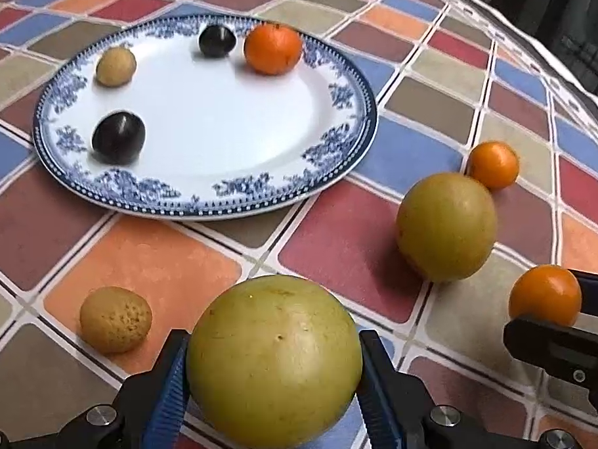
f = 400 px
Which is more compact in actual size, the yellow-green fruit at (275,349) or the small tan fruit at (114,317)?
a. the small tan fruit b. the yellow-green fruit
a.

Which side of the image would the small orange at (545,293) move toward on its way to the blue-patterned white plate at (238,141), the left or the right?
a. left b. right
a.

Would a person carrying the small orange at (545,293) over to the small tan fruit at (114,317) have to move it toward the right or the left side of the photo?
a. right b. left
b.

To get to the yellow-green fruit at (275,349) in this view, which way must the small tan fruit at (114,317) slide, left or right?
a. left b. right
b.

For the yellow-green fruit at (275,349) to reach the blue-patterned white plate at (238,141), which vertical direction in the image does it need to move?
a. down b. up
b.

